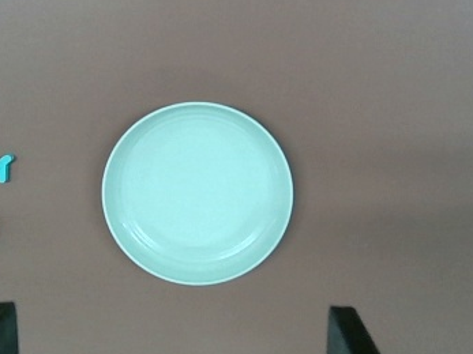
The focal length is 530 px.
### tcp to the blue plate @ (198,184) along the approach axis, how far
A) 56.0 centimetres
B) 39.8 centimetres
B)

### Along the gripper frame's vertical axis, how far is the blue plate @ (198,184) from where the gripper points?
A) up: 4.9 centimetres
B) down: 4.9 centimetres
B)

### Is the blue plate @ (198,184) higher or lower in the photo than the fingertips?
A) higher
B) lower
A)

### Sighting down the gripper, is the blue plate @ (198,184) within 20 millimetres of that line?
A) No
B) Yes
A)

